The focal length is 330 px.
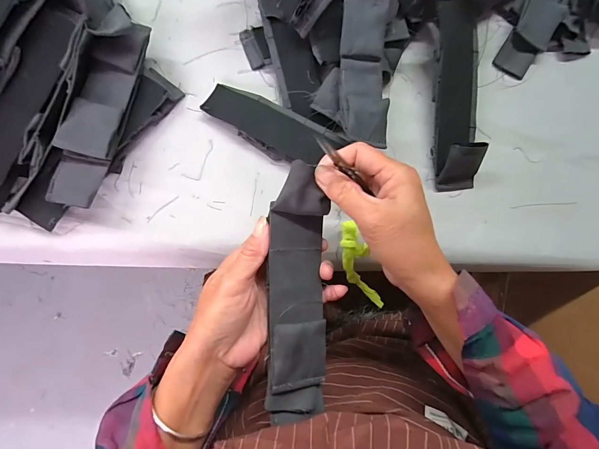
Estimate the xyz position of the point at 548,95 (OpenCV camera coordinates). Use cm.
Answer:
(30.0, -15.4, 38.3)

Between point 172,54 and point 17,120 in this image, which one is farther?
point 172,54

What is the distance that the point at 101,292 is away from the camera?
1092 millimetres

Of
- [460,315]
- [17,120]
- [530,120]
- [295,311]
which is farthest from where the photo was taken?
[530,120]

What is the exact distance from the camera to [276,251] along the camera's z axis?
0.266 metres

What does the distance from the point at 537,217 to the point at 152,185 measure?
427 millimetres

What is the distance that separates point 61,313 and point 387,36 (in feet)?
3.880

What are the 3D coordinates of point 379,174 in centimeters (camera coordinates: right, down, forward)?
(6.0, -3.7, 24.1)

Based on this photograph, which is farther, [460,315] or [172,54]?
[172,54]

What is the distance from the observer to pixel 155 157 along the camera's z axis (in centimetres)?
37.1

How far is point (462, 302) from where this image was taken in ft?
0.720

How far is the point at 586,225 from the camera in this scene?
35.3 centimetres

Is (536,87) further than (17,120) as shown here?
Yes

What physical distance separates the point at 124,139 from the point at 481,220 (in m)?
0.388

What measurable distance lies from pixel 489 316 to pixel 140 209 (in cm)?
34.2

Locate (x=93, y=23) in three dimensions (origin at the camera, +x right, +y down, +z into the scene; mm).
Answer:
(-204, -199, 349)

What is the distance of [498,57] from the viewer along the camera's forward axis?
38.9 centimetres

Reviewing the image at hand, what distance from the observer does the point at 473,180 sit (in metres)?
0.368

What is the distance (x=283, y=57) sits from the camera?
14.77 inches

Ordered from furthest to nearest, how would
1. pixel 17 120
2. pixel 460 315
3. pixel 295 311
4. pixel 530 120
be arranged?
pixel 530 120 → pixel 17 120 → pixel 295 311 → pixel 460 315

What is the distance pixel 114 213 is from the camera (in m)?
0.359

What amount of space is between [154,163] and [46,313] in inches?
38.98

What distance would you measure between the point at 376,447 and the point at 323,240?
0.154 metres
